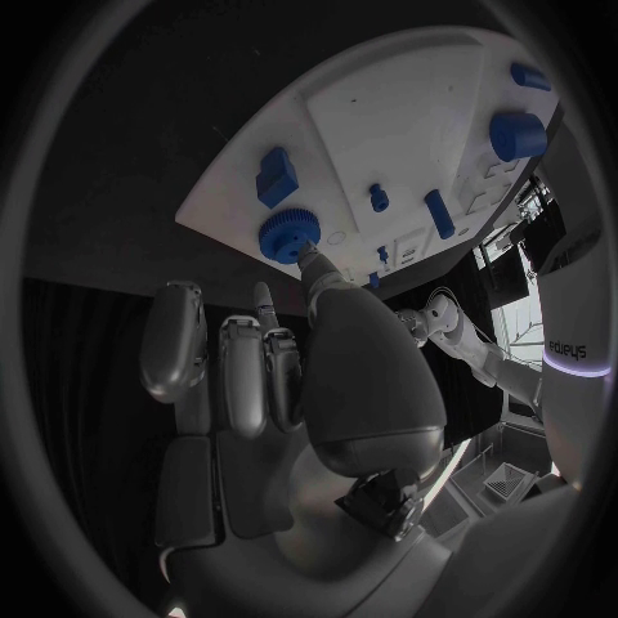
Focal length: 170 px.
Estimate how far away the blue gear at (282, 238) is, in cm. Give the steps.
Physical span ≈ 5.5 cm
Edge pixels: (264, 255), (312, 214)
Span in the image = √((312 − 264)² + (255 − 214)²) = 63 px
Depth = focal length × physical span ÷ span in the image = 170 × 5.5 ÷ 63 = 14.8 cm
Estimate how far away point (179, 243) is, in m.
0.14
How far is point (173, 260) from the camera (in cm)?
15.0
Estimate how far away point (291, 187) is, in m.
0.09
